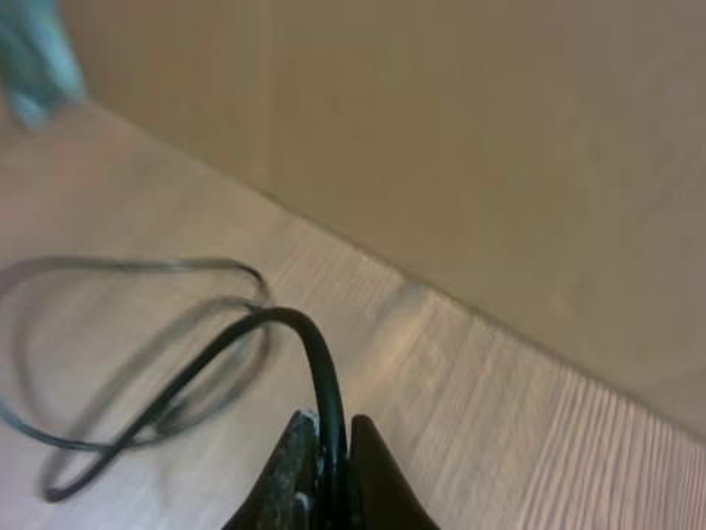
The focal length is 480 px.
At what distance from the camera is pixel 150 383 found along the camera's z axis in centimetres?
35.1

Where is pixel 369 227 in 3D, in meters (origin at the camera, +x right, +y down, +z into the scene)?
(0.014, -0.033, 0.414)

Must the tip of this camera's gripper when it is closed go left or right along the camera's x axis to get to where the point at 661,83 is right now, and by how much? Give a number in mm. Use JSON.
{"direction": "right", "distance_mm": 149}

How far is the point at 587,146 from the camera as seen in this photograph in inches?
10.56

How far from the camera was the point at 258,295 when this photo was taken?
0.402 m

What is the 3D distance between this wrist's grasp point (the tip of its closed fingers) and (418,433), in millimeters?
294

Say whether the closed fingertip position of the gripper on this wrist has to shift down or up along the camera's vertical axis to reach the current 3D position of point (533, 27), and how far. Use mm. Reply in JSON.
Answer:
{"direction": "up", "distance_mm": 153}

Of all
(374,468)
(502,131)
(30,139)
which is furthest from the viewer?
(30,139)

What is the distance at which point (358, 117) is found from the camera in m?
0.330

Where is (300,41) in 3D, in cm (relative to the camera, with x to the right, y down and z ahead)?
(-3.4, -14.5, 30.8)

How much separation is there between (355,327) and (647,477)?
26.3cm

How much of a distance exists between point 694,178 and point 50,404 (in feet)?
1.400

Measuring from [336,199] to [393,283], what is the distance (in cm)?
9.1

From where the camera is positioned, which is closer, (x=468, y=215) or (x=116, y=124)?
(x=468, y=215)

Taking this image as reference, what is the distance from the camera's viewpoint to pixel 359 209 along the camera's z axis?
404 millimetres

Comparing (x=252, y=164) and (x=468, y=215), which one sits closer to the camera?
(x=468, y=215)

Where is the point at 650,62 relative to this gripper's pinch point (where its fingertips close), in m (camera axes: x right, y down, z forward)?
(0.142, -0.129, 0.129)

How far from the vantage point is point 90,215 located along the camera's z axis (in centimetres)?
41.0

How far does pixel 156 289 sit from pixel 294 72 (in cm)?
20.4

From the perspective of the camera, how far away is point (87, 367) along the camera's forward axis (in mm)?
348

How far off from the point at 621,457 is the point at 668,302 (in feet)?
0.485

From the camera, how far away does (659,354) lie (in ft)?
1.177

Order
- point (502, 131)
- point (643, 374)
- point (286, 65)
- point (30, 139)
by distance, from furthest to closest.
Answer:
point (30, 139), point (643, 374), point (286, 65), point (502, 131)

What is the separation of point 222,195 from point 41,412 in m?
0.227

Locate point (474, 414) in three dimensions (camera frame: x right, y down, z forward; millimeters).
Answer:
(97, 120, 385)

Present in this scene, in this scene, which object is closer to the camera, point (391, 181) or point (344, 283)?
point (391, 181)

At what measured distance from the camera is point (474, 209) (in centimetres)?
34.2
